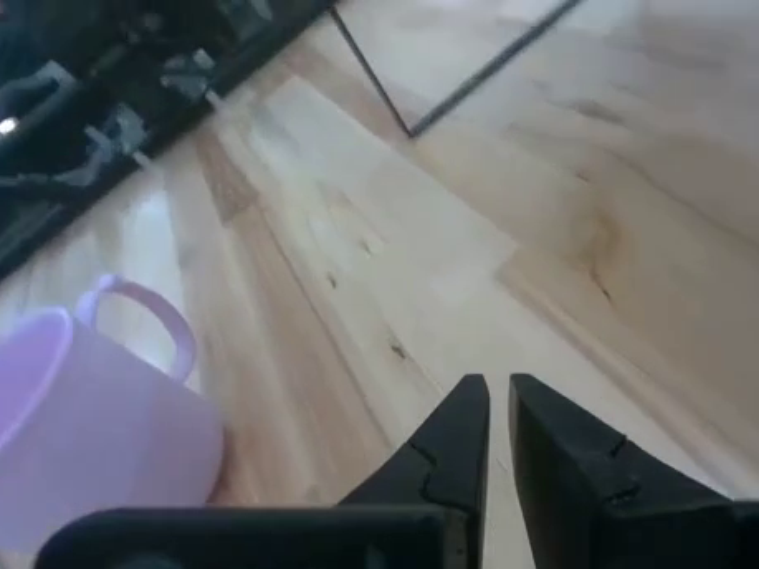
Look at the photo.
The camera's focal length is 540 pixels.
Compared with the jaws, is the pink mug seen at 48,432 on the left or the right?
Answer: Left
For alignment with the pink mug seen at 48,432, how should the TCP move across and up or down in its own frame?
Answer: 14.5 cm left and 4.9 cm down
